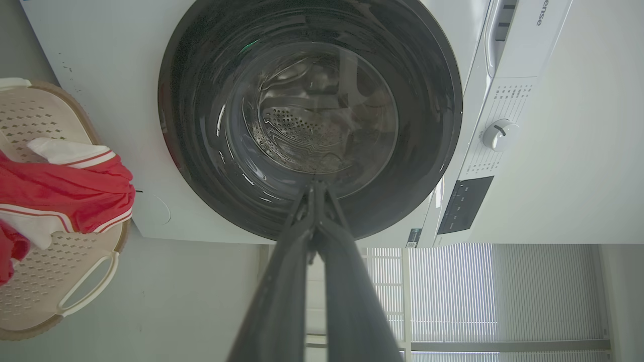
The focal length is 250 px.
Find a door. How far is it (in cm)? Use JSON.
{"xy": [202, 166], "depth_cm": 46.1}
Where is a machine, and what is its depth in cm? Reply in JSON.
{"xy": [101, 61], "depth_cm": 40.1}
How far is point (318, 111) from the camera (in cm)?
47.9
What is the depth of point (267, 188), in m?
0.525
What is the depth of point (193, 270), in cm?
94.5
